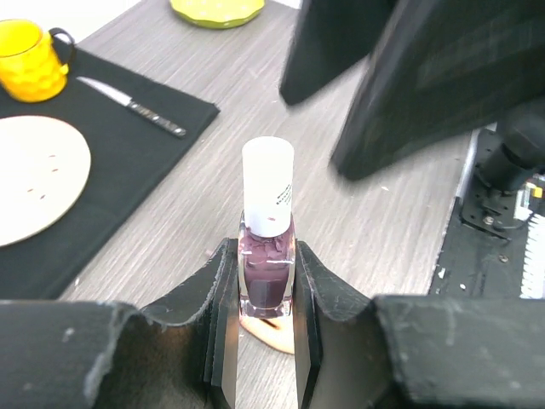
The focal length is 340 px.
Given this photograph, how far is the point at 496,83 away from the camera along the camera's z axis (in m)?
0.090

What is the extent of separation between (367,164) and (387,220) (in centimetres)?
38.2

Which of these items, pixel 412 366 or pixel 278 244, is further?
pixel 278 244

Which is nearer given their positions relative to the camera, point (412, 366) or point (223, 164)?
point (412, 366)

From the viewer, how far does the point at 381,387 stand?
2.8cm

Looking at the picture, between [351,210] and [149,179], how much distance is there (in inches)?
10.99

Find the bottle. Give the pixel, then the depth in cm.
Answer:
[268, 273], 11.4 cm

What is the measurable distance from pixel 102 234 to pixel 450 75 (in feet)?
1.363

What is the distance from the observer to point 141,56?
0.597 meters

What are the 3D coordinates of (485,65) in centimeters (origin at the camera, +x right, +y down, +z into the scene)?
(5.6, -3.7, 8.6)

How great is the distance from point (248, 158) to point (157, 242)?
354 mm

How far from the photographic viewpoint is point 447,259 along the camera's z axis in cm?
43.2

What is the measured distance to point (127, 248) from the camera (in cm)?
41.0

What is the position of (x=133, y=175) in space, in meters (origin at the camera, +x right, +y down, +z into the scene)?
(-0.191, -0.043, 0.455)

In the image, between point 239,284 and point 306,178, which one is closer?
point 239,284

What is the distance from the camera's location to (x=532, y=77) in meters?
0.091

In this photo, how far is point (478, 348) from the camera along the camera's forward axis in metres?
0.030

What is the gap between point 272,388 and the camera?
0.343m
